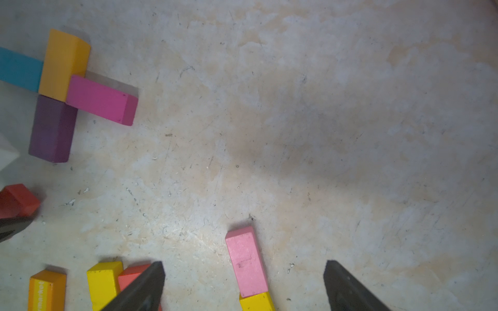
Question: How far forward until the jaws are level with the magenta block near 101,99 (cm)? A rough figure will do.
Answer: Approximately 11 centimeters

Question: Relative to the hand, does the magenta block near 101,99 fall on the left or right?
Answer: Left

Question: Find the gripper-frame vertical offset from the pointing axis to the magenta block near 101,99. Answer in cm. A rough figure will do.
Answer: 6 centimeters up

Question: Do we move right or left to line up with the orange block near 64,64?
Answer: Left

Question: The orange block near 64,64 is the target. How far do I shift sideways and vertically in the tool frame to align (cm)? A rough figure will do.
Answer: 17 centimeters left, 9 centimeters up

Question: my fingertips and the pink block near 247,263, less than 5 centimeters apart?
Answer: No

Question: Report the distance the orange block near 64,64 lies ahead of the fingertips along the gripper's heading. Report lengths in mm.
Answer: Approximately 120 millimeters

